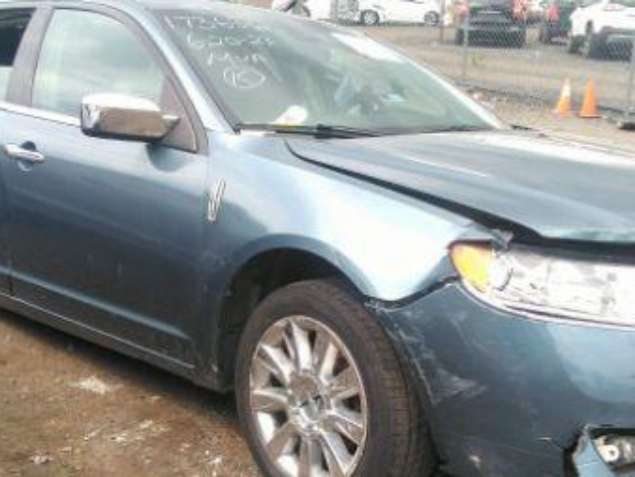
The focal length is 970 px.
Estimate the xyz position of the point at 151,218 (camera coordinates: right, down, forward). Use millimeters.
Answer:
(-596, -69, 3519)

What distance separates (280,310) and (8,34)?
7.34 ft

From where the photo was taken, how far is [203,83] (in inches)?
140

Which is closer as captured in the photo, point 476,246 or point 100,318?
point 476,246

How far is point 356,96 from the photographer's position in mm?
3891

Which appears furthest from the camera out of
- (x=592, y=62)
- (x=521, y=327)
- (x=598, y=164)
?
(x=592, y=62)

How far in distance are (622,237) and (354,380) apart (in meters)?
0.88

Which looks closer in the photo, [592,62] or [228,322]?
[228,322]

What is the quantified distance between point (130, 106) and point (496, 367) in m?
1.59

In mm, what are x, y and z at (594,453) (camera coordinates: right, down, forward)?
(740, 574, 2531)

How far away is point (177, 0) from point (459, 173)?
1.75 m

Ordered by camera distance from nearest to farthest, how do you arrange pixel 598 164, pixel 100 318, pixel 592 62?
1. pixel 598 164
2. pixel 100 318
3. pixel 592 62

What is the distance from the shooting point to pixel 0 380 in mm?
4207

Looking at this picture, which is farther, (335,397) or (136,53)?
(136,53)

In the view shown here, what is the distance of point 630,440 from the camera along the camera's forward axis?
8.51ft

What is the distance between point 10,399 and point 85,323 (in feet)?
1.51

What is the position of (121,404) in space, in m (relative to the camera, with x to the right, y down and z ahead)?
(-0.80, 0.68, 3.97)

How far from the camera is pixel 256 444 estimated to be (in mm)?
3264

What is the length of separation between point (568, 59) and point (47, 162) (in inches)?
636

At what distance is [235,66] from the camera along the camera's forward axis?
373 centimetres

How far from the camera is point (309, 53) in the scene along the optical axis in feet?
13.2

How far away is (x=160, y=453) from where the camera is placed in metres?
3.57

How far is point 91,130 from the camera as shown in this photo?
3.42m
